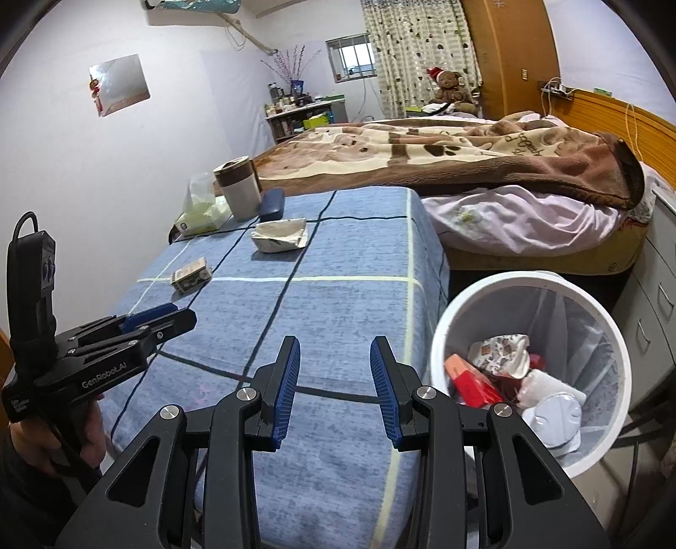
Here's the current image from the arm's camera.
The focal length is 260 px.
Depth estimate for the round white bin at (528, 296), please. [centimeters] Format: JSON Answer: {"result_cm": 25.6}
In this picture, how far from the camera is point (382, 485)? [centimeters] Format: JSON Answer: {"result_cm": 14.7}
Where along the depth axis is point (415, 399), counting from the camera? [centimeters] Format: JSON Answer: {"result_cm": 7.5}
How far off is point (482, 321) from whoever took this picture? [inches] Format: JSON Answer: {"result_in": 10.7}
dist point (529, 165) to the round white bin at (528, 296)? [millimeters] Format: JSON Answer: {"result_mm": 519}
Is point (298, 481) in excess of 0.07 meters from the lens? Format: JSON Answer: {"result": true}
